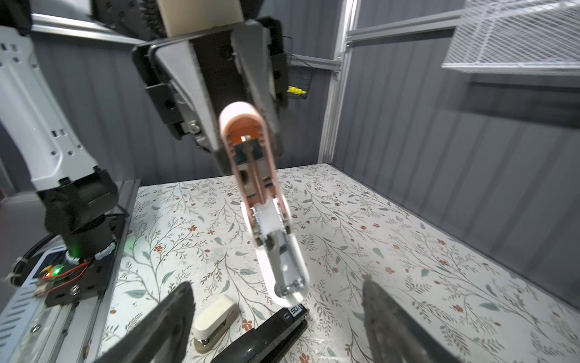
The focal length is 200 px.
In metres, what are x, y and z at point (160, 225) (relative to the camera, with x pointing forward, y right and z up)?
(0.465, -0.271, -0.105)

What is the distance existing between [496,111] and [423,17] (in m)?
0.284

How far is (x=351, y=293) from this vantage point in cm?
35.1

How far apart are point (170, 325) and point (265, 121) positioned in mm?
85

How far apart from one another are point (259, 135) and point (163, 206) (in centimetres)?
53.2

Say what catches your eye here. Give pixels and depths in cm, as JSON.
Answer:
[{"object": "long black stapler", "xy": [266, 334], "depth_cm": 24.0}, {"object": "small cream stapler", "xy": [214, 319], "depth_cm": 26.3}]

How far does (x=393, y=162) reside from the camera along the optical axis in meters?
0.677

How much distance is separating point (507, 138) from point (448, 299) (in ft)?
1.136

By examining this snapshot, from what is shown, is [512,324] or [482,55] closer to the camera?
[512,324]

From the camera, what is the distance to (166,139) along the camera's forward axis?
2.125 feet

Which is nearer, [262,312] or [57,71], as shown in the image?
[262,312]

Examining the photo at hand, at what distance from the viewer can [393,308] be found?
0.073 metres

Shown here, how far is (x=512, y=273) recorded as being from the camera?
1.368 ft

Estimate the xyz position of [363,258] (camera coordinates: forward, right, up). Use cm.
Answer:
(42.5, 17.7, -16.0)

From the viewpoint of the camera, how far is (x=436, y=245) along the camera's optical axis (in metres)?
0.477

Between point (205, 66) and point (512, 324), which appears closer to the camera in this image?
point (205, 66)

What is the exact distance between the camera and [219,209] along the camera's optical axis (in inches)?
21.23

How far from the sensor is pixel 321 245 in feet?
1.474
